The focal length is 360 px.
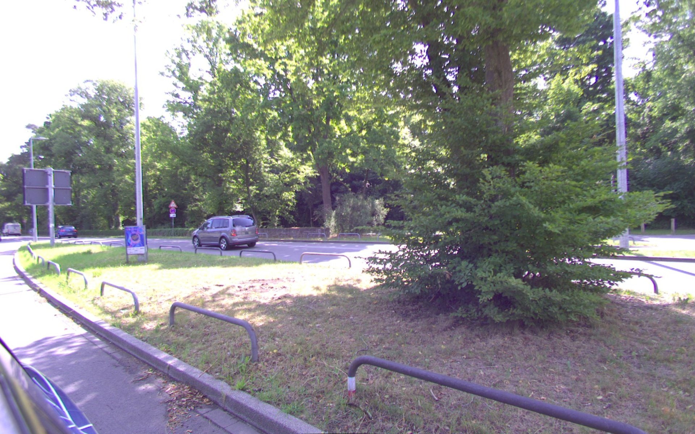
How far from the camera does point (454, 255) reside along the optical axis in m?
4.62

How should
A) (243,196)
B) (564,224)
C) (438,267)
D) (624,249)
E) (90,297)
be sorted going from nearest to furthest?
(564,224) < (624,249) < (438,267) < (90,297) < (243,196)

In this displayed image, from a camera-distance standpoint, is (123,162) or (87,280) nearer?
(87,280)

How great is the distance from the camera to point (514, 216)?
3782 mm

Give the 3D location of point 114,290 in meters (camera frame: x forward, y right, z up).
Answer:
(7.31, -4.60, -1.46)

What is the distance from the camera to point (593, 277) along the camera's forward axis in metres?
3.77

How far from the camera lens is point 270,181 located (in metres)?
30.4

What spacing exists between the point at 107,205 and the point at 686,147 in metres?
65.6

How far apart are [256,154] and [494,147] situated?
26422 mm

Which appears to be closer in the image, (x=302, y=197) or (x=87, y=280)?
(x=87, y=280)

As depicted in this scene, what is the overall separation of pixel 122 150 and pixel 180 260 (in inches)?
1888

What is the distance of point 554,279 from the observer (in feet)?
15.4

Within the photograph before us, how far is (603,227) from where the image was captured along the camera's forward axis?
3.43 m

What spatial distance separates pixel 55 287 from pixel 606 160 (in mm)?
10380

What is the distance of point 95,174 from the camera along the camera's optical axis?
54.6 m

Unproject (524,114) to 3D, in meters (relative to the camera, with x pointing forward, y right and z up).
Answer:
(4.12, 2.08, 1.13)

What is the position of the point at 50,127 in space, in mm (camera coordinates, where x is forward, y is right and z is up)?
(52145, -42067, 12360)

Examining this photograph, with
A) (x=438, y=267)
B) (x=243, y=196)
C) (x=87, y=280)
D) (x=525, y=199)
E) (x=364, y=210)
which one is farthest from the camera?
(x=243, y=196)

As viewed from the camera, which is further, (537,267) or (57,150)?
(57,150)

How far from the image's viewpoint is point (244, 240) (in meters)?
16.9

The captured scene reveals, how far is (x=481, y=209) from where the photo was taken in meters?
4.72

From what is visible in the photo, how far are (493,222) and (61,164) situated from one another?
6275cm

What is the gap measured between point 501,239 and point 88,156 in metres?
58.1
